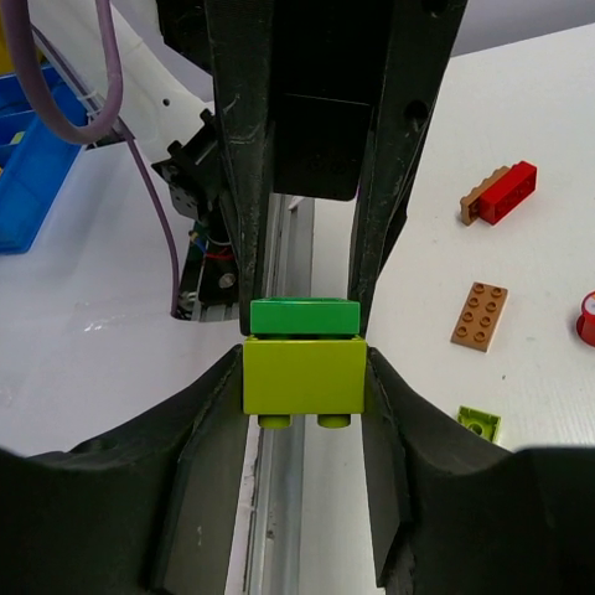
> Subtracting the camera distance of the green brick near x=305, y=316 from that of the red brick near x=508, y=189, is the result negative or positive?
positive
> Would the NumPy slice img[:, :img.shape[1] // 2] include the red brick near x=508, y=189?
no
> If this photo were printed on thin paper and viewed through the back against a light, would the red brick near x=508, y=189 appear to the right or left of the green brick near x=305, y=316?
left
